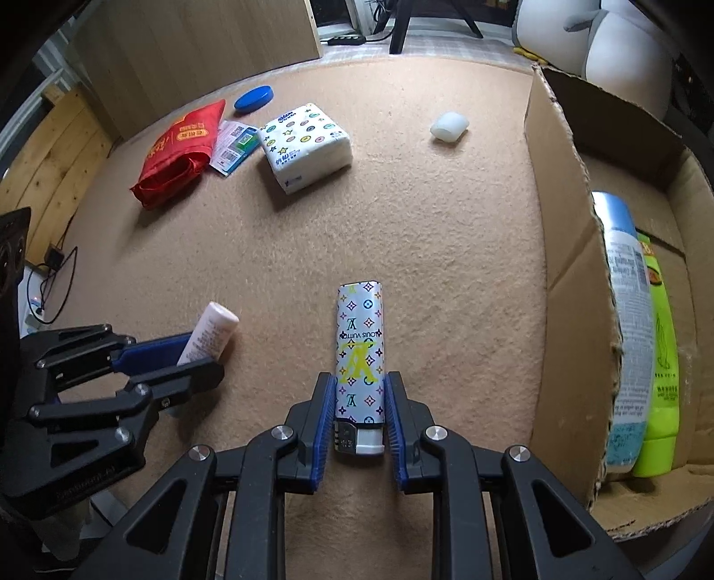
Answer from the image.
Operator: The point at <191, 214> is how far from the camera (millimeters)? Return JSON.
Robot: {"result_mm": 202}
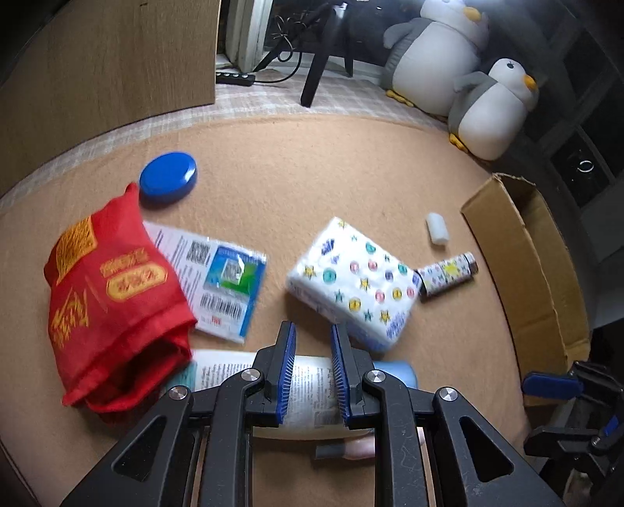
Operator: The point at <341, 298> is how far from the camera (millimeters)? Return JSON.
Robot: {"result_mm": 122}
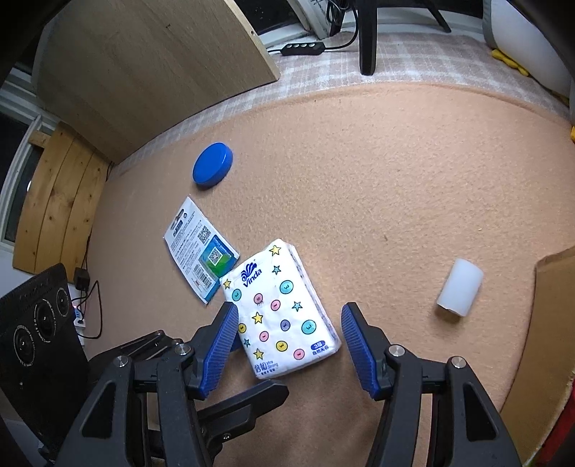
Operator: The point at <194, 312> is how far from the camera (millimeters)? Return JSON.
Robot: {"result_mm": 187}
